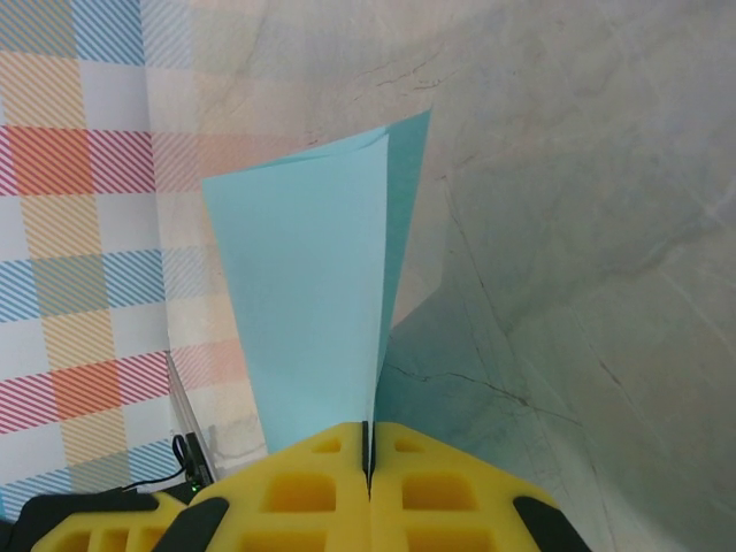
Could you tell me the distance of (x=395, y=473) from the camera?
0.228ft

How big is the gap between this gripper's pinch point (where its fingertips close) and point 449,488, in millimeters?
25

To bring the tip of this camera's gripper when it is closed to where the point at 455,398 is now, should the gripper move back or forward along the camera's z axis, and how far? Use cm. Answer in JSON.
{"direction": "forward", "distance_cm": 3.0}

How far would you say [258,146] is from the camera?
0.777 ft

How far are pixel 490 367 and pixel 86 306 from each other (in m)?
0.72

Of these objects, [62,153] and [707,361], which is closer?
[707,361]

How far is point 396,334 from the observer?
14.5cm

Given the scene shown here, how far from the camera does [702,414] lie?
71 millimetres

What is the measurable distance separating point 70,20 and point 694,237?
0.73 m

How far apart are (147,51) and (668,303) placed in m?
0.63

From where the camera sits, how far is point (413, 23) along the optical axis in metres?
0.12

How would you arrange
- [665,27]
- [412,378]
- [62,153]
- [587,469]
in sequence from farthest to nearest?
[62,153] > [412,378] > [587,469] > [665,27]

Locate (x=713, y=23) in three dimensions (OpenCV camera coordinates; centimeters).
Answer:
(5.0, -3.6, 6.4)

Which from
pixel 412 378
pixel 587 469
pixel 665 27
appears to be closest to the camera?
pixel 665 27

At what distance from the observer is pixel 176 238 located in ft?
1.68

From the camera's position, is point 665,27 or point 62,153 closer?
point 665,27

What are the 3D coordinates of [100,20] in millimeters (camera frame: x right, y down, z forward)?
(-343, -338, 586)

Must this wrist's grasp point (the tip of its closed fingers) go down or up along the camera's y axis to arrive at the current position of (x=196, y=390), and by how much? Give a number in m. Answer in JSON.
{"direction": "down", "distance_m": 0.096}

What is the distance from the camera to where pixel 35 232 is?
2.012 ft

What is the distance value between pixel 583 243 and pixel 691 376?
2.8 centimetres

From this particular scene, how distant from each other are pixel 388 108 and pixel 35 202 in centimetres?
65.2

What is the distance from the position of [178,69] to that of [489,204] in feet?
1.26

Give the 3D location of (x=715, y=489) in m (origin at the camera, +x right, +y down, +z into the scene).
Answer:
(0.056, 0.033, 0.071)

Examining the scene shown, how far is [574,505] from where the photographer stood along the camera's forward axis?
9.4cm

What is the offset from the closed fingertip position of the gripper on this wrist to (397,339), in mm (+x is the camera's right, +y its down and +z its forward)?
(10, -15, 52)

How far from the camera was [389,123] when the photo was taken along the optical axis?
13.5 centimetres
